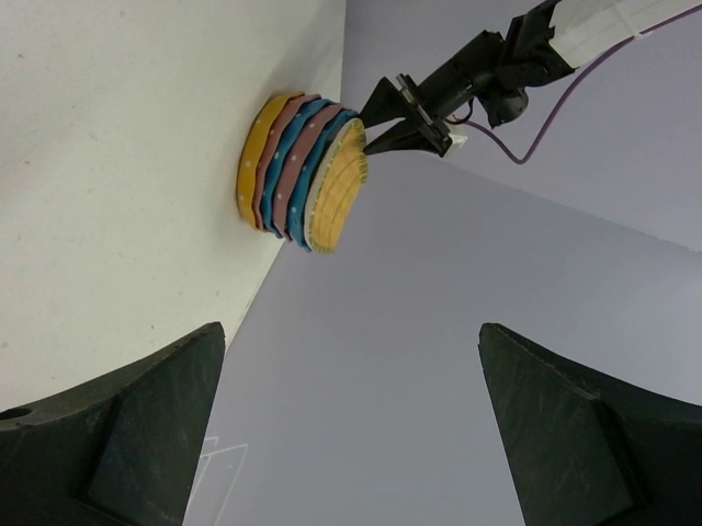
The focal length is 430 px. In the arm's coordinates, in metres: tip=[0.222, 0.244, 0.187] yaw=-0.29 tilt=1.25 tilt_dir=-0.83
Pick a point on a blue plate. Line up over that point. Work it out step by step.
Blue plate: pixel (298, 199)
Spot straight below the gripper: left of the image
Gap right in the image ~ 0.141 m
Gap up in the image ~ -0.317 m
Image right, in the arm's axes = (cos(yaw), sin(yaw)) = (cos(-0.29), sin(-0.29)) = (0.958, -0.286)
Image up, in the arm's axes = (-sin(yaw), cos(yaw)) = (0.286, 0.958)
Move = gap right * image right + gap up * image up = 0.141 * (0.958, -0.286) + (-0.317) * (0.286, 0.958) = (0.044, -0.344) m
Goal = tip + move = (0.222, 0.244) + (0.044, -0.344) = (0.266, -0.100) m
Length of the move = sqrt(0.044**2 + (-0.344)**2) = 0.347 m
Lined up to begin with (within 0.02 m)? 0.347 >= 0.02, so no
